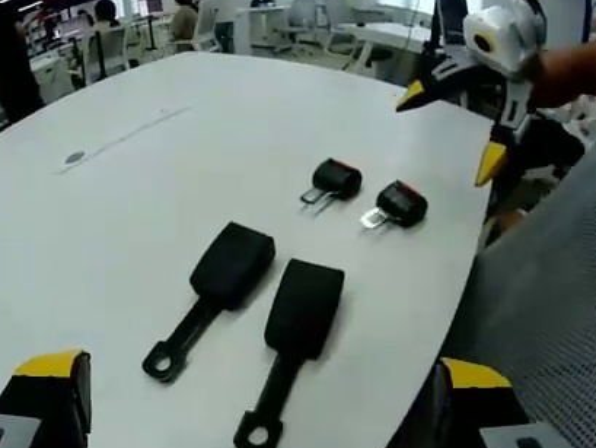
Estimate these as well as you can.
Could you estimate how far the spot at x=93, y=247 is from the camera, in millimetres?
Close to 294 millimetres.
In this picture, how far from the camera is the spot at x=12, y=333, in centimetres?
About 20.0 centimetres from the camera.
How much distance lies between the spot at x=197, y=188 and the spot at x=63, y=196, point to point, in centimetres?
Best guess: 21.2 centimetres.
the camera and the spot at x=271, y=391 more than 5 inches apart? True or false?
true
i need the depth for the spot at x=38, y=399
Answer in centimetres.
About 5.4 centimetres from the camera.
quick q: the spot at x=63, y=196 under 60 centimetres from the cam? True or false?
true
